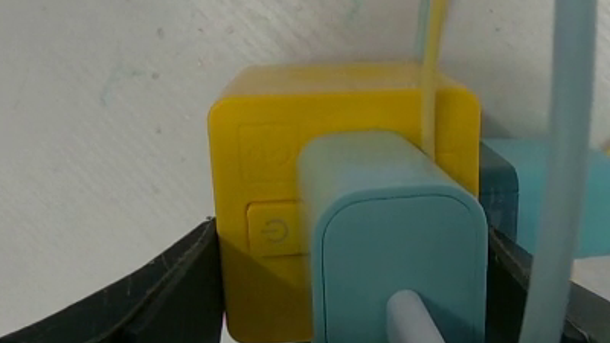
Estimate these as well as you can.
In a swap of the yellow cube socket at (272, 108) and the teal plug at (391, 224), is the yellow cube socket at (272, 108)'s trip across the image toward the left or right?

right

Dragging the mouse pointer from the teal plug at (391, 224) to the yellow cube socket at (272, 108) in this image, which way would it move, right or left?

left

